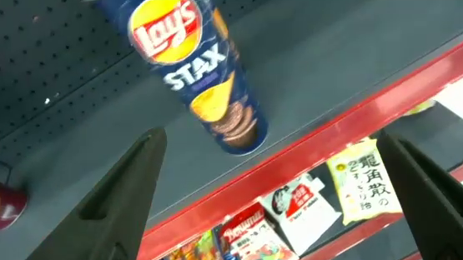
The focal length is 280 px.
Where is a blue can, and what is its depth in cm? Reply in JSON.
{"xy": [173, 24], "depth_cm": 18.6}
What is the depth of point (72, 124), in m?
0.512
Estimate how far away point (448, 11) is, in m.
0.313
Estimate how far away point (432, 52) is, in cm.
29.1
